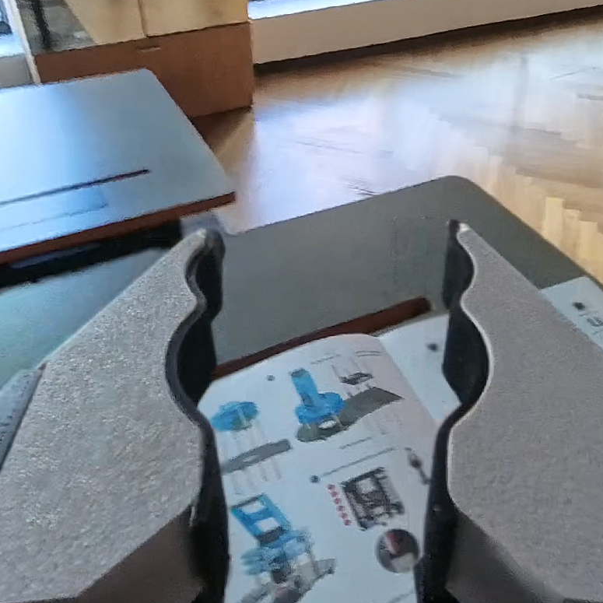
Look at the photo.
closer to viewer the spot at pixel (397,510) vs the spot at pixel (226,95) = the spot at pixel (397,510)
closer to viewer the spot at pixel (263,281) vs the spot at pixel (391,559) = the spot at pixel (391,559)
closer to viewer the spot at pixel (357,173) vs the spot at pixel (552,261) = the spot at pixel (552,261)
